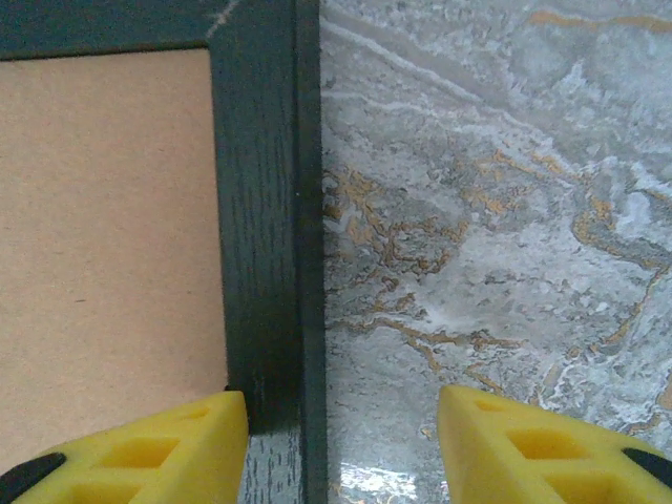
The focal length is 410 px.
> Tell which is farther away: the bare desk at pixel x=504, y=210 or pixel x=95, y=447.
a. pixel x=95, y=447 b. the bare desk at pixel x=504, y=210
b.
> Check whether the distance from the camera to pixel x=511, y=324 exceeds 51mm.
a. No b. Yes
b.
> How far apart are pixel x=511, y=324 and the bare desk at pixel x=504, y=210 in real space, point to point?
a. 61mm b. 30mm
b.
> Checking: how far is pixel x=141, y=373 from my camera right now?
a. 57mm b. 108mm
b.
> Is the separation between pixel x=386, y=481 and the camera under 70mm?
a. Yes b. No
b.
> please estimate depth for pixel x=259, y=301
a. 98mm b. 214mm c. 1018mm d. 467mm
a.
> Checking: how far is pixel x=338, y=442 from my camera right now?
a. 379mm b. 674mm c. 120mm d. 213mm
c.
> Please report the distance between the lens and pixel x=184, y=356.
a. 106mm b. 157mm
a.
